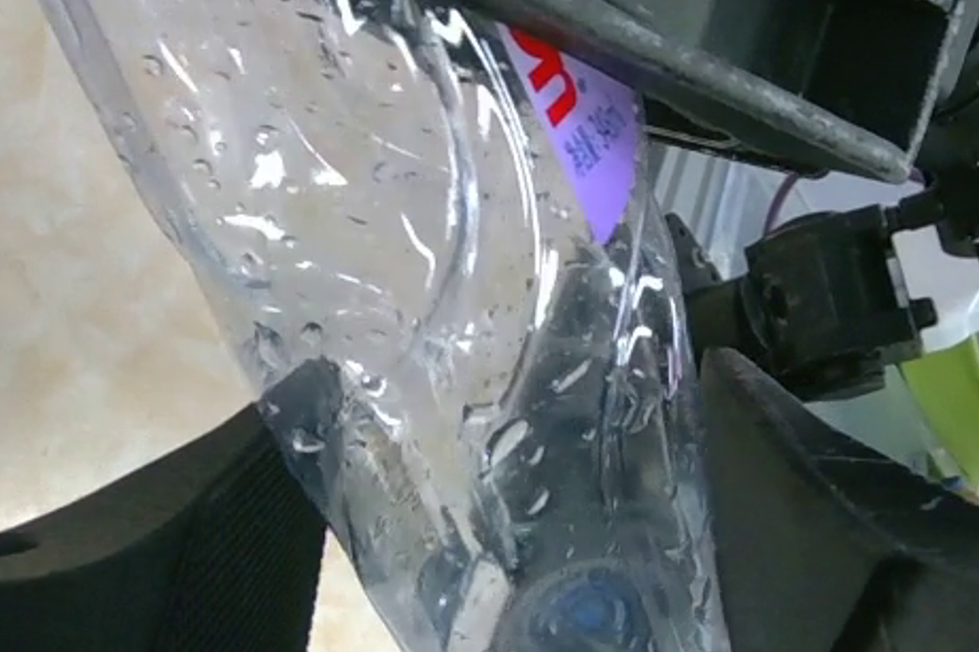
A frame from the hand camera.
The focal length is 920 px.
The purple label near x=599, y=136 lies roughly 2.2 in from the fingertips.
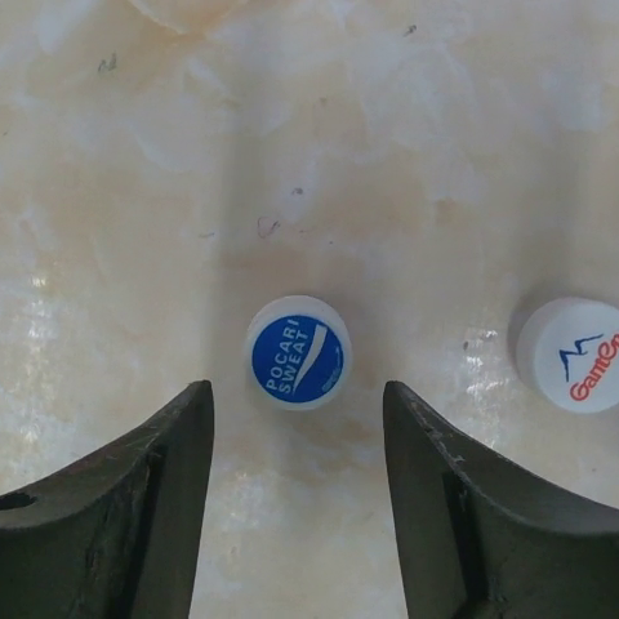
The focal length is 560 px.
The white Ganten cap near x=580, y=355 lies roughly 3.0 in from the fingertips.
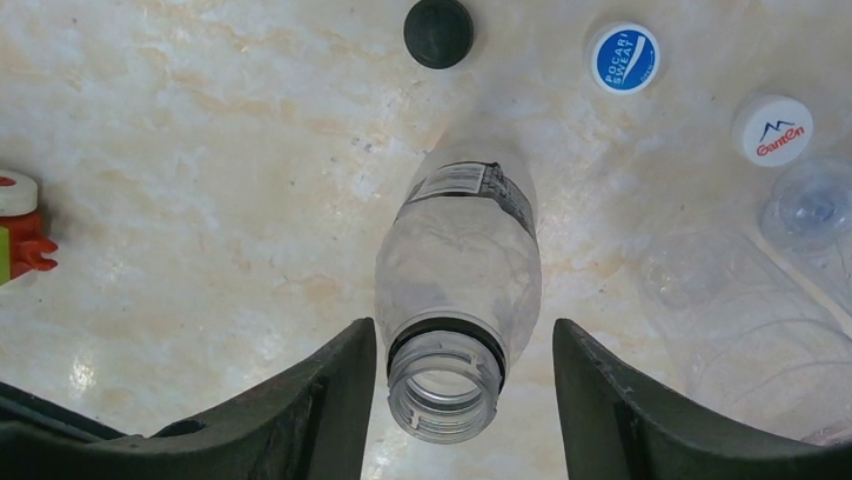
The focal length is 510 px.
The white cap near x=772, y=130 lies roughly 6.9 in from the fingertips.
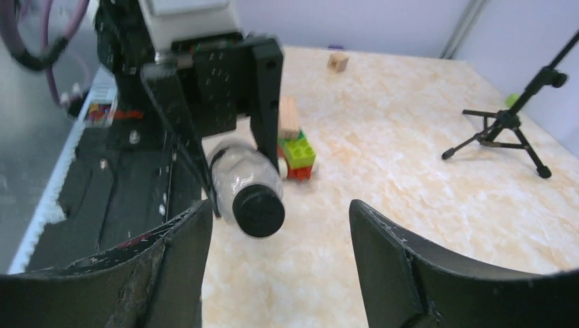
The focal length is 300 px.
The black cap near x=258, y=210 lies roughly 1.1 in from the fingertips.
